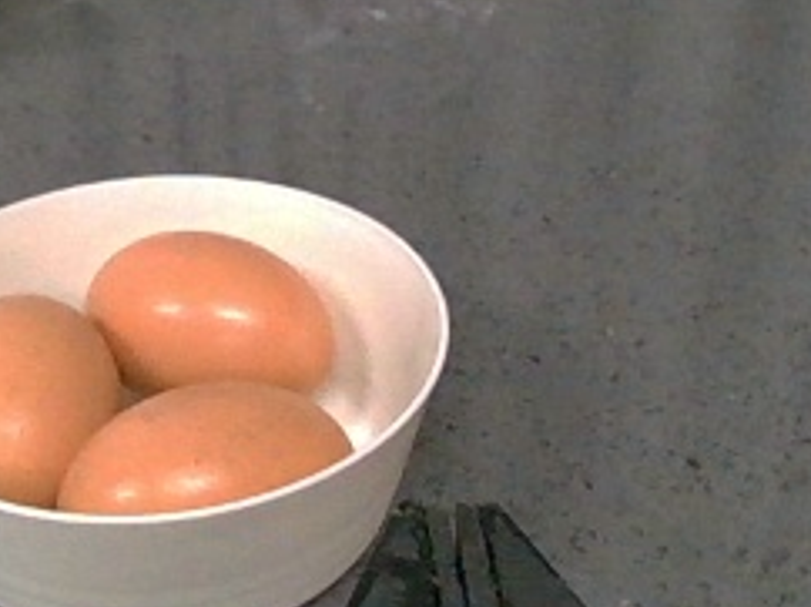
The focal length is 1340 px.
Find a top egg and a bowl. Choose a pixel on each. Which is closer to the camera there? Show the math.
Top egg: pixel (196, 306), depth: about 28.6 cm
Bowl: pixel (196, 575), depth: about 23.0 cm
Compare the depths: 23.0 < 28.6
Answer: bowl
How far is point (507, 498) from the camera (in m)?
0.29
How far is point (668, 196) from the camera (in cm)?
40.4
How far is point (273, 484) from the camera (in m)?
0.23
